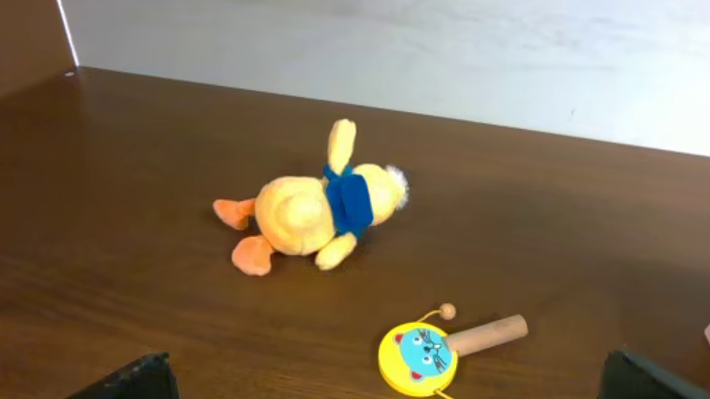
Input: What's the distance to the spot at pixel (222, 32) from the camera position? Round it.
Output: 0.62m
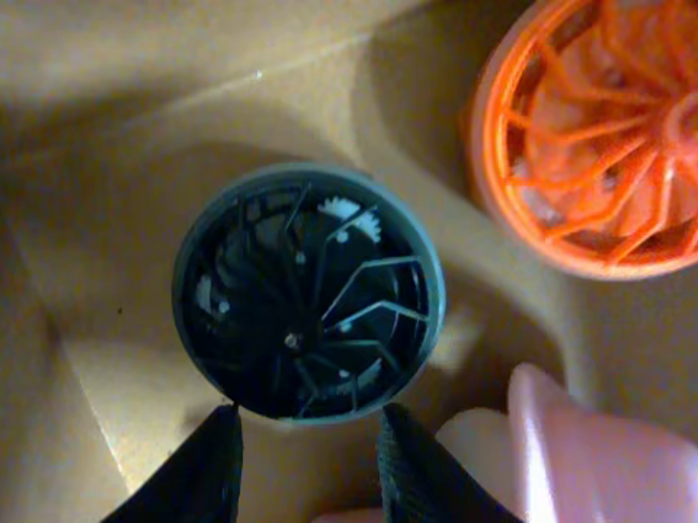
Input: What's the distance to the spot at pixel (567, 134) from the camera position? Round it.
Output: 0.08m
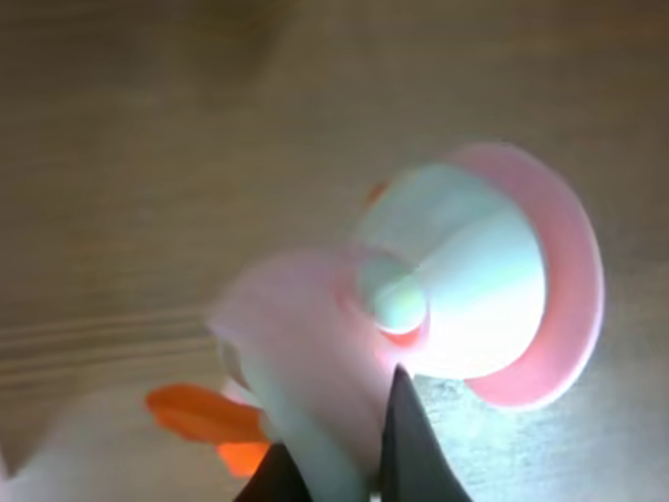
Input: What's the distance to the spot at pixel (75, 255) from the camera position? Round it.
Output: 0.24m
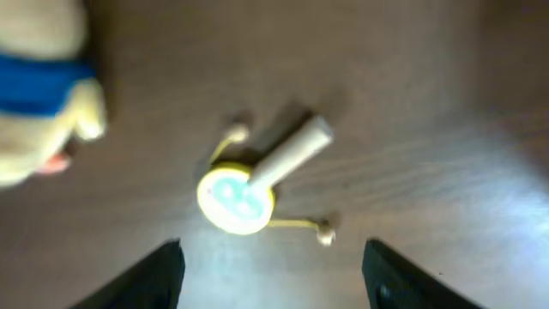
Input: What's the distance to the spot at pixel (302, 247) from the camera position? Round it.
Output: 0.20m
